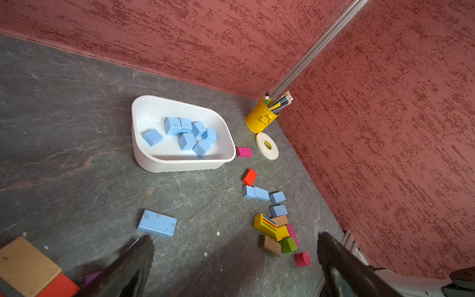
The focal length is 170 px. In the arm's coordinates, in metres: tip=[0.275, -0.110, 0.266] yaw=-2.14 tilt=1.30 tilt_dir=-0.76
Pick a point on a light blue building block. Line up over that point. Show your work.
Light blue building block: at (159, 224)
Going straight down, the gripper lands at: (134, 290)
Offset right in the image ~ 0.004 m
Offset up in the image ~ 0.085 m
Image right, in the arm's axes = (cos(yaw), sin(yaw)) = (cos(-2.14), sin(-2.14)) = (-0.539, -0.842)
Image up, in the arm's axes = (-sin(yaw), cos(yaw)) = (0.842, -0.539)
Move = offset right * image right + offset up * image up = 0.004 * (-0.539, -0.842) + 0.085 * (0.842, -0.539) = (0.069, -0.049) m
New position = tip + move = (0.275, -0.110) + (0.069, -0.049) = (0.344, -0.159) m
Distance to move = sqrt(0.069**2 + (-0.049)**2) = 0.085 m
Lined up already (within 0.02 m)? 0.085 >= 0.02, so no
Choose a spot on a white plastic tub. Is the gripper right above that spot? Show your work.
White plastic tub: at (170, 154)
Going straight down, the gripper lands at: (134, 290)
Offset right in the image ~ -0.015 m (as if seen from straight overhead; perspective puts the point's pixel right of the landing spot)
Offset up in the image ~ 0.237 m
Image right, in the arm's axes = (cos(yaw), sin(yaw)) = (cos(-2.14), sin(-2.14)) = (-0.539, -0.842)
Image up, in the arm's axes = (-sin(yaw), cos(yaw)) = (0.842, -0.539)
Move = offset right * image right + offset up * image up = -0.015 * (-0.539, -0.842) + 0.237 * (0.842, -0.539) = (0.208, -0.115) m
New position = tip + move = (0.275, -0.110) + (0.208, -0.115) = (0.483, -0.225) m
Distance to move = sqrt(0.208**2 + (-0.115)**2) = 0.238 m
Lined up (within 0.02 m)? 0.238 >= 0.02, so no
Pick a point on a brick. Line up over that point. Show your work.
Brick: at (269, 244)
Going straight down, the gripper lands at: (134, 290)
Offset right in the image ~ 0.280 m
Offset up in the image ~ 0.100 m
Image right, in the arm's axes = (cos(yaw), sin(yaw)) = (cos(-2.14), sin(-2.14)) = (-0.539, -0.842)
Image up, in the arm's axes = (-sin(yaw), cos(yaw)) = (0.842, -0.539)
Move = offset right * image right + offset up * image up = 0.280 * (-0.539, -0.842) + 0.100 * (0.842, -0.539) = (-0.067, -0.290) m
New position = tip + move = (0.275, -0.110) + (-0.067, -0.290) = (0.208, -0.400) m
Distance to move = sqrt((-0.067)**2 + (-0.290)**2) = 0.298 m
Lined up already (within 0.02 m)? 0.298 >= 0.02, so no
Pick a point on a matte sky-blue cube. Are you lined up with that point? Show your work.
Matte sky-blue cube: at (187, 140)
Going straight down, the gripper lands at: (134, 290)
Offset right in the image ~ 0.007 m
Offset up in the image ~ 0.268 m
Image right, in the arm's axes = (cos(yaw), sin(yaw)) = (cos(-2.14), sin(-2.14)) = (-0.539, -0.842)
Image up, in the arm's axes = (-sin(yaw), cos(yaw)) = (0.842, -0.539)
Move = offset right * image right + offset up * image up = 0.007 * (-0.539, -0.842) + 0.268 * (0.842, -0.539) = (0.222, -0.150) m
New position = tip + move = (0.275, -0.110) + (0.222, -0.150) = (0.497, -0.260) m
Distance to move = sqrt(0.222**2 + (-0.150)**2) = 0.268 m
Lined up (within 0.02 m)? 0.268 >= 0.02, so no
